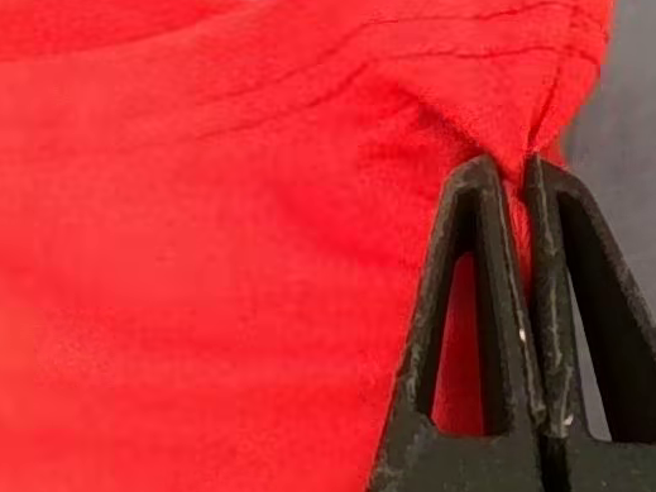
1. Along the viewing direction, how far away is the spot at (x=161, y=104) in centimeters?
14.9 centimeters
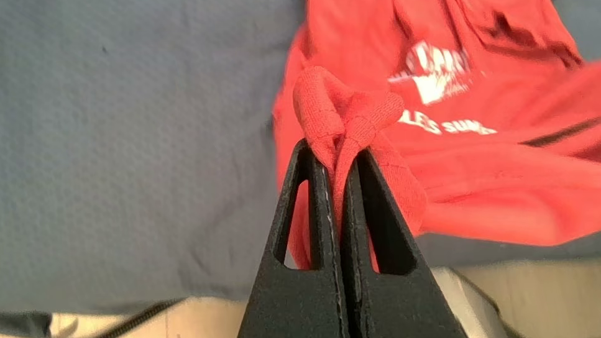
2. Along the viewing direction, how far away is the spot at (x=570, y=53) in centimeters?
38.9 centimeters
